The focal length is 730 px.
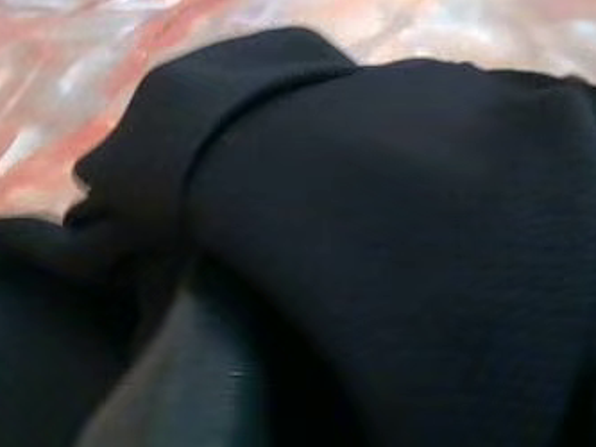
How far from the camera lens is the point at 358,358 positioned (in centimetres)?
6.3

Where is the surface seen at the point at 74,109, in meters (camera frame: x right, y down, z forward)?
(-0.088, -0.045, 0.290)

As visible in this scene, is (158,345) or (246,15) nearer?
(158,345)

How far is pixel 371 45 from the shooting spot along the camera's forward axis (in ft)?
0.97

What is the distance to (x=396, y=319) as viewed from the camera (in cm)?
6.3

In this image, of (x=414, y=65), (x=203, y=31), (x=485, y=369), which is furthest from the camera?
(x=203, y=31)

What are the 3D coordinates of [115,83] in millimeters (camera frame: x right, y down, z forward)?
(-74, -57, 300)

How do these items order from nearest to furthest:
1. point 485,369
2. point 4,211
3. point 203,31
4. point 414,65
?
point 485,369 < point 414,65 < point 4,211 < point 203,31

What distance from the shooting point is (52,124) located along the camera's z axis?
0.28m

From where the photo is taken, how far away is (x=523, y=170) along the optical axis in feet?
0.23

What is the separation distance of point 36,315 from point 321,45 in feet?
0.23

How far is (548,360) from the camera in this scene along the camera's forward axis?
0.06 metres

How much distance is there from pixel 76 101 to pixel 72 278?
0.18m

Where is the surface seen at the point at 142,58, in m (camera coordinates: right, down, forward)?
(-0.066, -0.070, 0.311)

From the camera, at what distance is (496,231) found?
0.215 ft

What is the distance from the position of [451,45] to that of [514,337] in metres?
0.24

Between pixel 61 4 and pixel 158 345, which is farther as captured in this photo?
pixel 61 4

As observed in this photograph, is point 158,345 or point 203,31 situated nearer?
point 158,345

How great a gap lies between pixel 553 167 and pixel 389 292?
0.02 m

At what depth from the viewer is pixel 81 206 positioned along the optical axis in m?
0.13

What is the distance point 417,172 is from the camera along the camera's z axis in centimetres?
7.2

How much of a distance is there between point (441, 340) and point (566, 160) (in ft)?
0.08

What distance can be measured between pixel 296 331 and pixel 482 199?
21 millimetres
